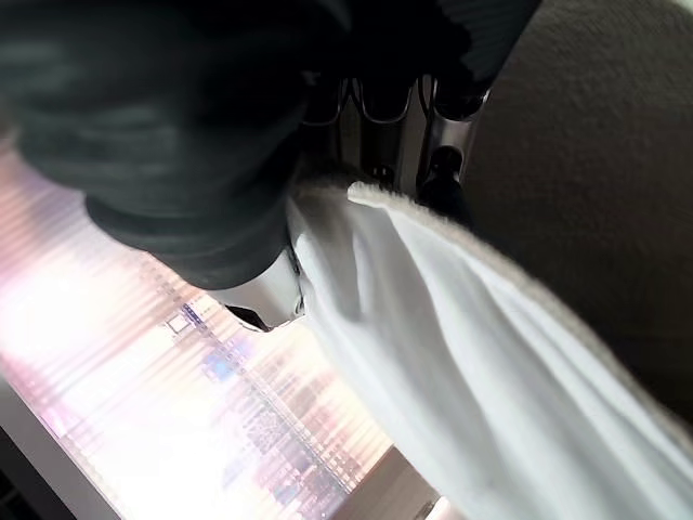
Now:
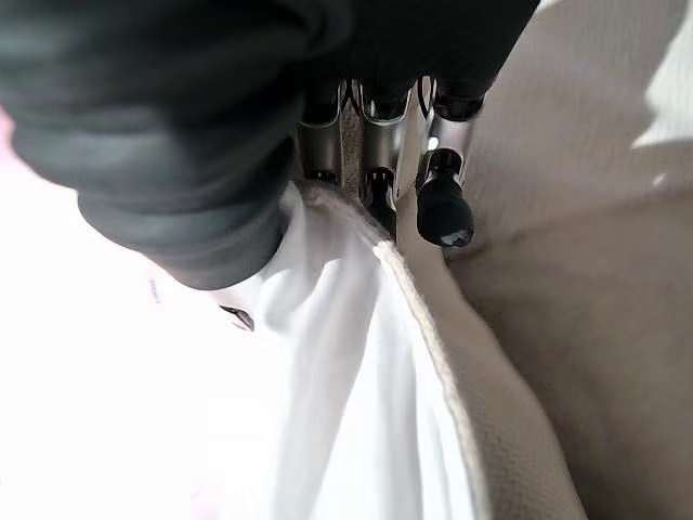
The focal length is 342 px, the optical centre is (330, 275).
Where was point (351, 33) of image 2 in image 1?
on the gripper
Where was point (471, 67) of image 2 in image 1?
on the gripper
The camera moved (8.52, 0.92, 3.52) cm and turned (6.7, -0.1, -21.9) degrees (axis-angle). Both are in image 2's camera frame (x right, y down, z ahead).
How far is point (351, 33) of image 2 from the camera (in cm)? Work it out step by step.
Same point in image 1: it moves with the camera, so can't triangulate
Estimated depth ≈ 8.8 cm
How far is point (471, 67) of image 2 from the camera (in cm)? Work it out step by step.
Same point in image 1: it moves with the camera, so can't triangulate
Estimated depth ≈ 10.5 cm
